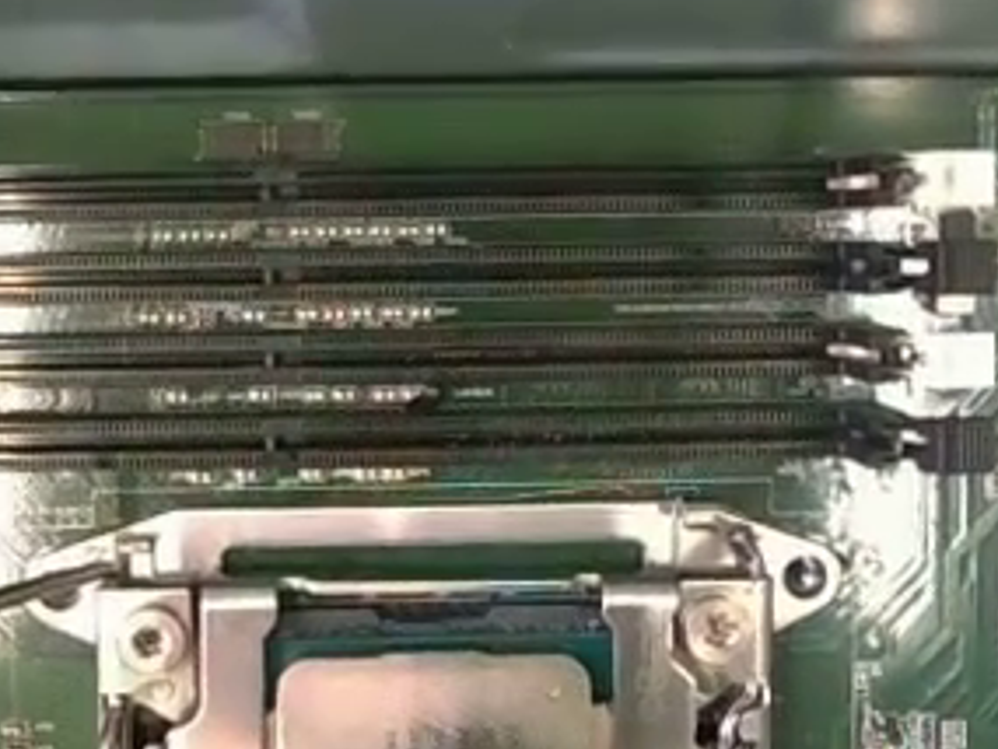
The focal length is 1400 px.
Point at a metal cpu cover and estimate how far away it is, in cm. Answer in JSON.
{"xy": [295, 649], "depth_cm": 17.0}
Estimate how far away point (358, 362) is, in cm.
17.3
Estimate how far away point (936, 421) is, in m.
0.158
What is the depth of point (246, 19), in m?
0.136
